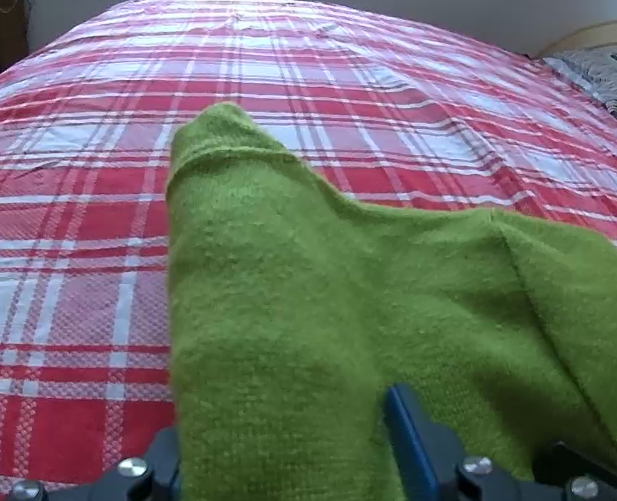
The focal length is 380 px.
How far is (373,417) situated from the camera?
9.9 cm

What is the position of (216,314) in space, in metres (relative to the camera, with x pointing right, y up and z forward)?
(-0.025, -0.017, 0.100)

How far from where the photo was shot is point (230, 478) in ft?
0.23

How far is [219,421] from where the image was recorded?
79 millimetres

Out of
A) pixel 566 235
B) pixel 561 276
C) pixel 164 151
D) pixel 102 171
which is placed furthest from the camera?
pixel 164 151

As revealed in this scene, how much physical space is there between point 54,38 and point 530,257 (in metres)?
2.37

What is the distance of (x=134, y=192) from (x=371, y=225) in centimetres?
13.6

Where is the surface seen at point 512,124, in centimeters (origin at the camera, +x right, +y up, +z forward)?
(26.8, 17.3, 43.6)

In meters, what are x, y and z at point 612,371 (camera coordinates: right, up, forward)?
(0.113, -0.040, 0.102)

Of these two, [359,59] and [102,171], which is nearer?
[102,171]

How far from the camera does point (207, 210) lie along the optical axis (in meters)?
0.13

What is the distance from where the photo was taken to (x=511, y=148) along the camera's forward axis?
0.37m

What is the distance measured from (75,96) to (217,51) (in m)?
0.22

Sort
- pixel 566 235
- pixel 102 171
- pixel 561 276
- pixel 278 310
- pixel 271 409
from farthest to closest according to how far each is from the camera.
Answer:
pixel 102 171
pixel 566 235
pixel 561 276
pixel 278 310
pixel 271 409

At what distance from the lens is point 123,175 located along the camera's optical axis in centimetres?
21.9

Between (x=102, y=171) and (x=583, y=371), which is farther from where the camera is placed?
(x=102, y=171)

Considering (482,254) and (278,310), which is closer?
(278,310)

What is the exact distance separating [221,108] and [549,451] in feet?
0.67

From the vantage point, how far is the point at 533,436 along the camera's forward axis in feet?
0.35

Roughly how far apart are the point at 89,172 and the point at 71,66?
0.947 feet

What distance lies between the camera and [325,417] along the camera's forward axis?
87mm

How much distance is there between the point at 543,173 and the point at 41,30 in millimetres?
2352

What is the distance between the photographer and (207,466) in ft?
0.24
